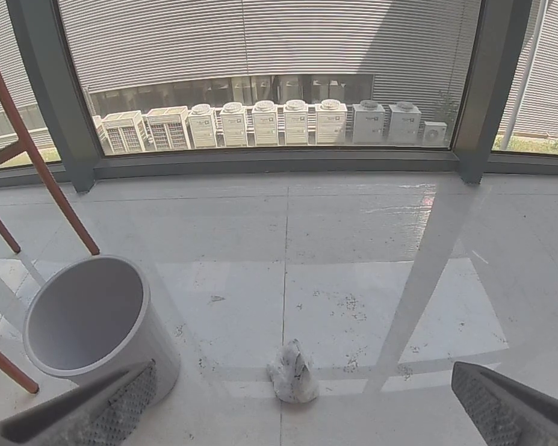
(1) Tell me if the spot at pixel column 302, row 292 is farther away than the spot at pixel column 345, row 93.
Solution: Nope
(2) How far is it from the spot at pixel column 325, row 380 over to the spot at pixel column 437, row 337?
Solution: 26.2 cm
(3) Say how far the spot at pixel column 345, row 93 is from the spot at pixel column 302, row 292.
Solution: 68.6 cm
(4) From where the camera stands, is the spot at pixel column 250, row 171 or the spot at pixel column 244, row 65 closer?
Solution: The spot at pixel column 244, row 65
(5) What's the camera-distance offset of the spot at pixel column 40, row 106 beyond the spot at pixel column 437, row 337?
Solution: 28.6 cm
